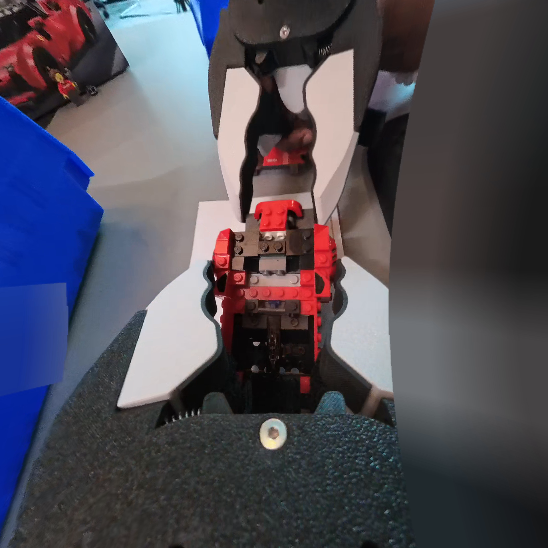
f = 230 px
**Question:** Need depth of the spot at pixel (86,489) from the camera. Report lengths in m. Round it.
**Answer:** It's 0.05 m away.

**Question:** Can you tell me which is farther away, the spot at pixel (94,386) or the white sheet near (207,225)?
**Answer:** The white sheet near (207,225) is more distant.

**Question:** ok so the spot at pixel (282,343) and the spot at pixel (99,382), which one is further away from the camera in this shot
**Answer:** The spot at pixel (282,343) is farther.

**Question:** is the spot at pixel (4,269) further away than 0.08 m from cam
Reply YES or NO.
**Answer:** YES

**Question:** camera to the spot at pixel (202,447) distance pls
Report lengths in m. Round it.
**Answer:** Approximately 0.05 m.

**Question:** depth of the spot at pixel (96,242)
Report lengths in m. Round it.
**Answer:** Its depth is about 0.23 m.

